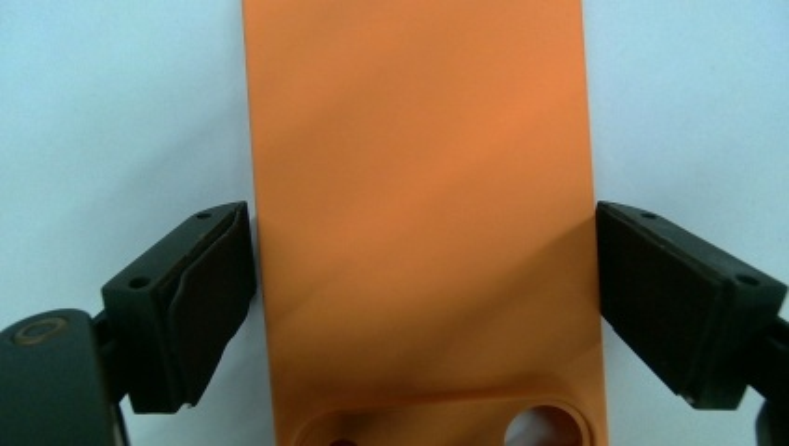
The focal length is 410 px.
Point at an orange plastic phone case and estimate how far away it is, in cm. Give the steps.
Location: (417, 97)
Edge pixels: (258, 231), (593, 212)
Size in pixels = sqrt((593 - 258)^2 + (231 - 212)^2) = 336 px
Actual size ≈ 7.0 cm
Depth = focal length * actual size / size in pixels = 410 * 7.0 / 336 = 8.5 cm
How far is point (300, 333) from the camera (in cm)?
8.4
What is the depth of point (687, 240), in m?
0.070
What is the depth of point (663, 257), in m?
0.069
